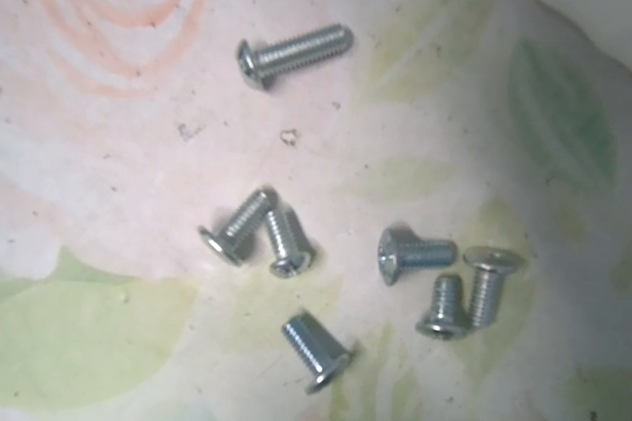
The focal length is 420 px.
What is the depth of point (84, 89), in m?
0.10
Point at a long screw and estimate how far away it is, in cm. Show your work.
Pixel: (223, 242)
Edges: (215, 252), (250, 194)
Size in pixels = sqrt((250 - 215)^2 + (252 - 194)^2) = 68 px
Actual size ≈ 1.4 cm
Depth = focal length * actual size / size in pixels = 420 * 1.4 / 68 = 8.6 cm
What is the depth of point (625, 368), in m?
0.10
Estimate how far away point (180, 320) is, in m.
0.10
